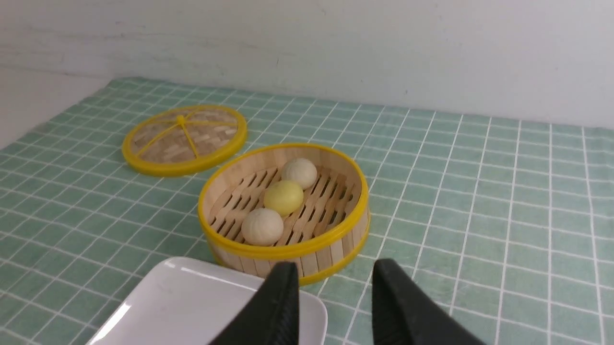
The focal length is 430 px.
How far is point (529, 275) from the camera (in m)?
0.497
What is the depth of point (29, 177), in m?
0.773
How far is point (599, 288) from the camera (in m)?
0.474
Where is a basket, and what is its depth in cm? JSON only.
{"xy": [320, 243], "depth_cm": 48.9}
